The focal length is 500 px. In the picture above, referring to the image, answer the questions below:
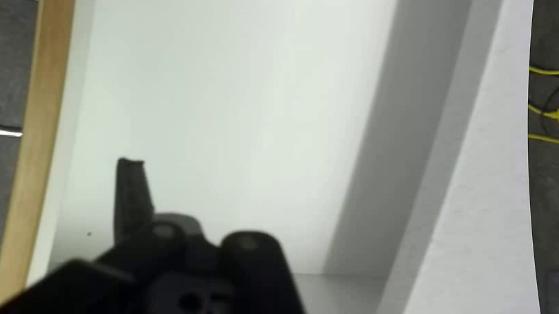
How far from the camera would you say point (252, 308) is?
0.089 meters

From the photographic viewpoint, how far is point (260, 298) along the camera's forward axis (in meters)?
0.091

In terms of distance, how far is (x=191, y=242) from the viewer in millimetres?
118

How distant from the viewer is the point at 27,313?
0.093m

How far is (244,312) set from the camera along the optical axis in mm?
89

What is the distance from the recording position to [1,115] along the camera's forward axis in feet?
3.627

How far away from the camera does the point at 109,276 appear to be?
10.4 cm

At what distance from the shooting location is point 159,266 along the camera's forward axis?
0.110 meters

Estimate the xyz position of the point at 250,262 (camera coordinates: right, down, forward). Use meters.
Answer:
(-0.006, 0.021, 0.102)

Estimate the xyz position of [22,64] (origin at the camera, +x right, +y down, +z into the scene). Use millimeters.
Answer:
(-568, -204, 1079)

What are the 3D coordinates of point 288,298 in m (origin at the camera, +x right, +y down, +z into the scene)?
(0.001, 0.025, 0.092)

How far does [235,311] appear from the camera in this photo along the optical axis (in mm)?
92
